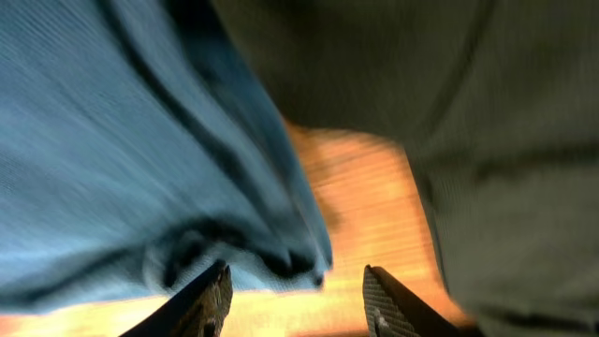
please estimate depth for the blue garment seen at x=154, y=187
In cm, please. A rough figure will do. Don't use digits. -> Twelve centimetres.
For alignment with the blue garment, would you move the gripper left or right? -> Left.
